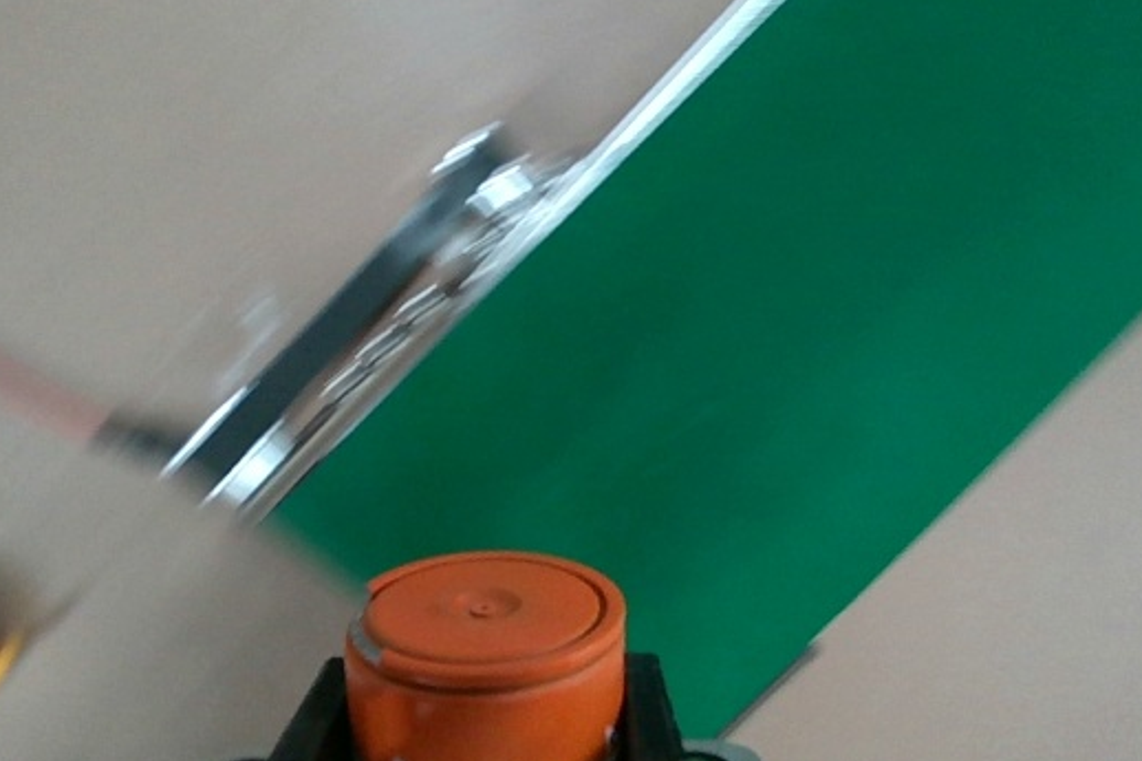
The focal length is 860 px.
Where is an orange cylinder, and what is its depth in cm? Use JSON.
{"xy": [483, 656], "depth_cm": 12.0}
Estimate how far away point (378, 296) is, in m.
0.232
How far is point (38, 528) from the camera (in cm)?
28.6
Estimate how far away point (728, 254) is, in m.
0.230
